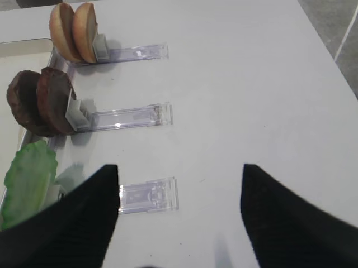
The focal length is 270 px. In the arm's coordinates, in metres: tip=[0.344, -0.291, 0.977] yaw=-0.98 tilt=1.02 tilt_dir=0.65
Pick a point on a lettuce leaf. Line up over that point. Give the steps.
Lettuce leaf: at (28, 181)
Spot straight below the gripper: (196, 265)
Error right in the picture ≈ -0.159 m
Error up in the picture ≈ 0.065 m
Picture right, in the arm's axes = (cos(yaw), sin(yaw)) = (cos(-0.98), sin(-0.98)) = (0.557, -0.830)
Picture up, in the arm's axes = (-sin(yaw), cos(yaw)) = (0.830, 0.557)
Move = error right * picture right + error up * picture up = -0.159 * (0.557, -0.830) + 0.065 * (0.830, 0.557) = (-0.035, 0.168) m
New position = tip + move = (0.344, -0.291) + (-0.035, 0.168) = (0.309, -0.123) m
Distance to move = sqrt((-0.035)^2 + 0.168^2) = 0.172 m
Lined up before the move (within 0.02 m)? 0.172 >= 0.02, so no
